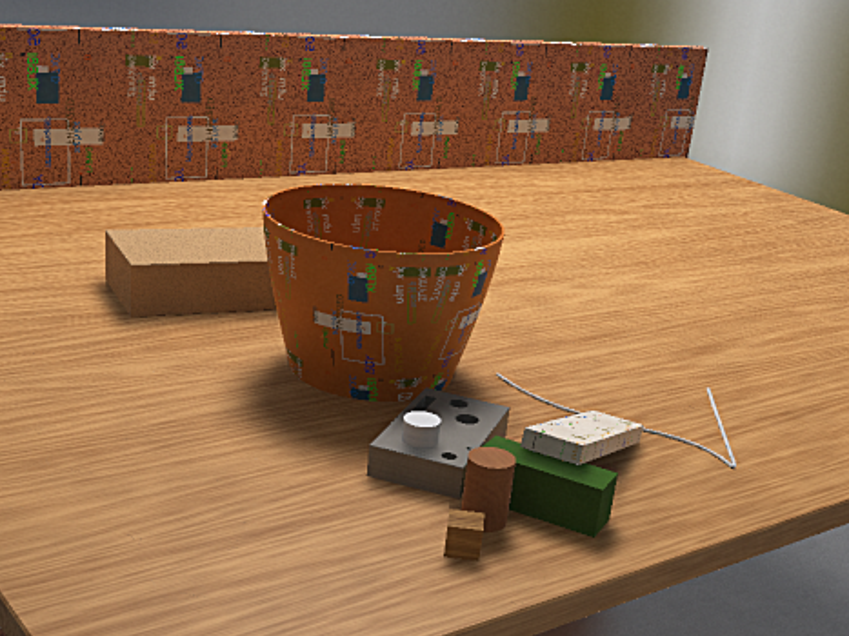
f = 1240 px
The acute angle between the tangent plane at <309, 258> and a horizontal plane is 83°.
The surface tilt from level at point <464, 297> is 79°.
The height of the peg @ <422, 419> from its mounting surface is 2.1 centimetres.
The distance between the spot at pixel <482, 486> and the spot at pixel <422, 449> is 9.7 centimetres.
